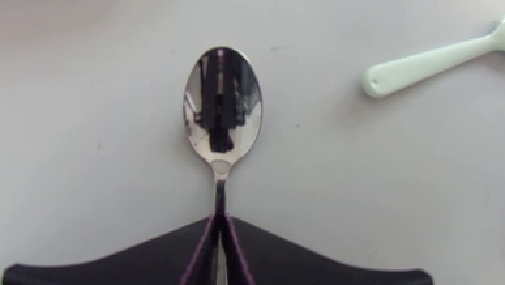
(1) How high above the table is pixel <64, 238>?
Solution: About 0 in
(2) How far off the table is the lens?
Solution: About 4 in
